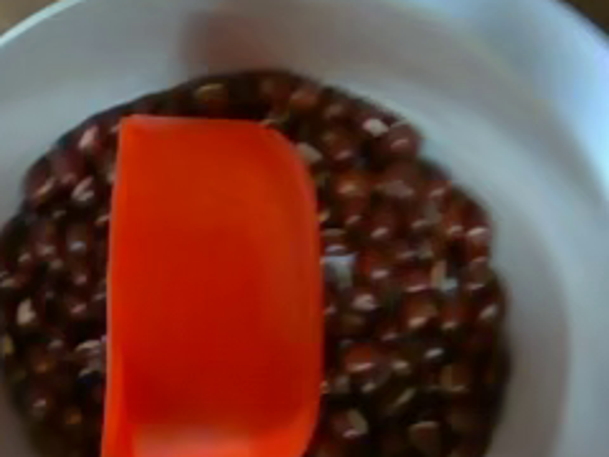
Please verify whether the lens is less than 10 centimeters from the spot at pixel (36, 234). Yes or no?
No
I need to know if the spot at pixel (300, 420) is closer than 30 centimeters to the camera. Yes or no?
Yes
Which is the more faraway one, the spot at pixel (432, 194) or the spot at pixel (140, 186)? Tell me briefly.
The spot at pixel (432, 194), I'd say.
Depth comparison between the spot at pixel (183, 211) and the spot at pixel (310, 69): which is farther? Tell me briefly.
The spot at pixel (310, 69) is farther.
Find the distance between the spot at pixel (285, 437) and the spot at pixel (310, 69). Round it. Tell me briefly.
It comes to 7 centimeters.
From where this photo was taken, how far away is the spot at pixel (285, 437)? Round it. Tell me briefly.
Maybe 11 centimeters.
